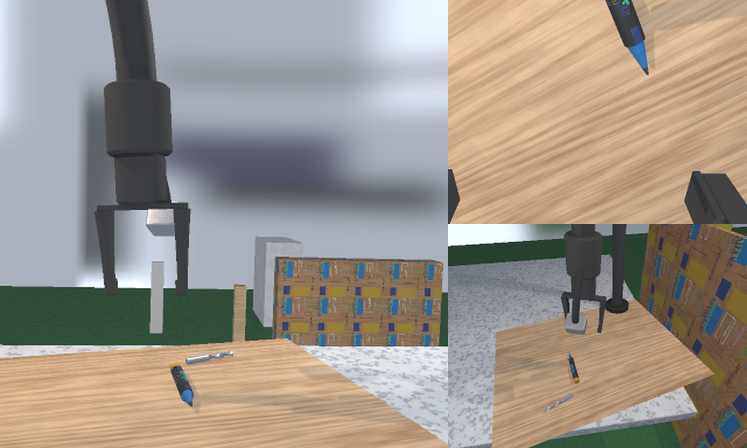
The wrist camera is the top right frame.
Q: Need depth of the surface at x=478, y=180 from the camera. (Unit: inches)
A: 8.9
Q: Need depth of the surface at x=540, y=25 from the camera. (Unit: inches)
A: 6.5
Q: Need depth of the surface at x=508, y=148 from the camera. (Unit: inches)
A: 8.4
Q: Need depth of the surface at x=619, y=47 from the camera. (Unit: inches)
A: 7.1
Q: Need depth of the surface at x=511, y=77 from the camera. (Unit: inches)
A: 7.2
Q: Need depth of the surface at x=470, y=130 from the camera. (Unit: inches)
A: 7.9
